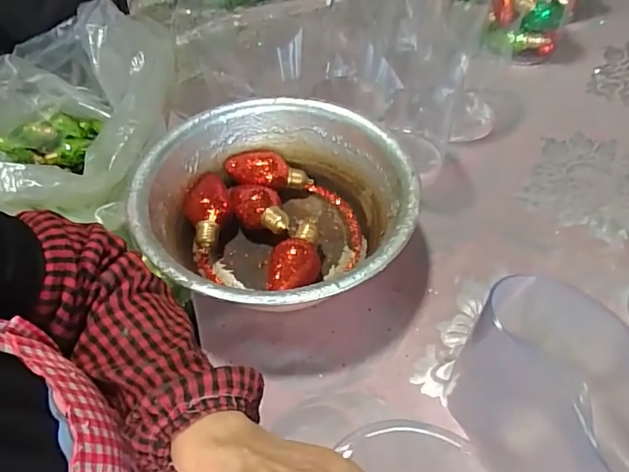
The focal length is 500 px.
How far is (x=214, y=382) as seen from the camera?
0.286 m

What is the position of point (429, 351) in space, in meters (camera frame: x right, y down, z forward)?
(0.113, 0.114, 0.492)

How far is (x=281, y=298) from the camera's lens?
41.3 cm

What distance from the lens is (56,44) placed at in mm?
963

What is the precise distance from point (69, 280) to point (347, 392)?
26.7cm

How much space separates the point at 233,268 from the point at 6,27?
79.5 cm

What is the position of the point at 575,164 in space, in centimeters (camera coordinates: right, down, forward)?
(34.6, -9.4, 67.4)

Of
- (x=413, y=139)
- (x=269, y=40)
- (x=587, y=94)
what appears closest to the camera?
(x=413, y=139)

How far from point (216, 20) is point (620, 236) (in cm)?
70.8

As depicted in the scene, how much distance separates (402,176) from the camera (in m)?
0.515

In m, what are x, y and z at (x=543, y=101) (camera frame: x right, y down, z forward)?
(0.346, -0.204, 0.768)

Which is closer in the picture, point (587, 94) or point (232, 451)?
point (232, 451)

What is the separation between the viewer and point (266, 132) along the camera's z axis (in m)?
0.610

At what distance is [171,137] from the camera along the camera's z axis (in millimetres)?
549

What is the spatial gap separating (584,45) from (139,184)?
0.783m

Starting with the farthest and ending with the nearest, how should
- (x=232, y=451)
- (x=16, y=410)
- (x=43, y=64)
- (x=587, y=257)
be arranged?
(x=43, y=64)
(x=587, y=257)
(x=232, y=451)
(x=16, y=410)

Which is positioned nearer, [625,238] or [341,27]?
[625,238]

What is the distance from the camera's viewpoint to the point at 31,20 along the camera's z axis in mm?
960

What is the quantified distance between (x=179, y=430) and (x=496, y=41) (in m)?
0.785

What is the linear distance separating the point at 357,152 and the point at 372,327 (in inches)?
8.23

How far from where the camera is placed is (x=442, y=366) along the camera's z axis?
0.478 m

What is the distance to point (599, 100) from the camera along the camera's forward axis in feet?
2.552

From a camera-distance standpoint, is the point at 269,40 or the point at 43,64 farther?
the point at 43,64
